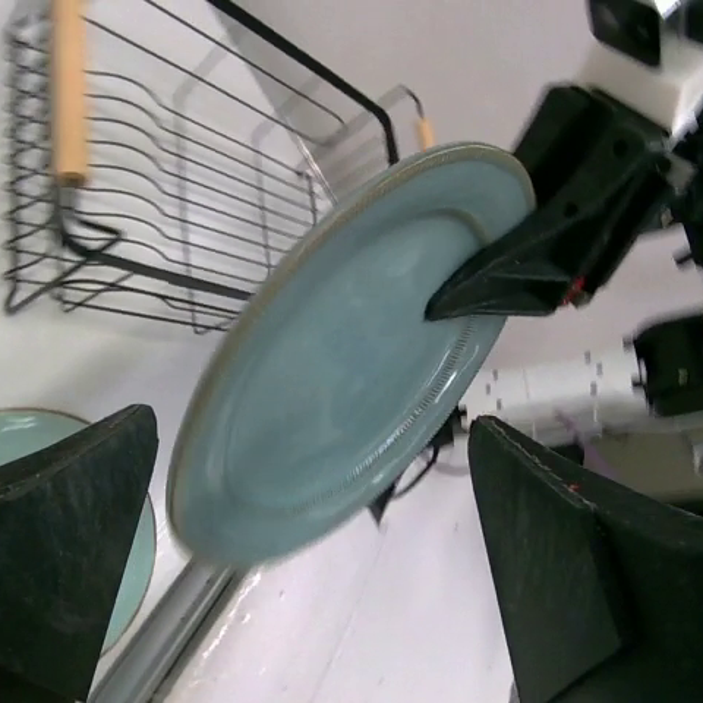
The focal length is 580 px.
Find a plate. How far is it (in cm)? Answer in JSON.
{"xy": [347, 353], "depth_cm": 26.7}
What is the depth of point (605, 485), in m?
0.094
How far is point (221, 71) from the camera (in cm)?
74.9
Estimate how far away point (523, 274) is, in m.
0.283
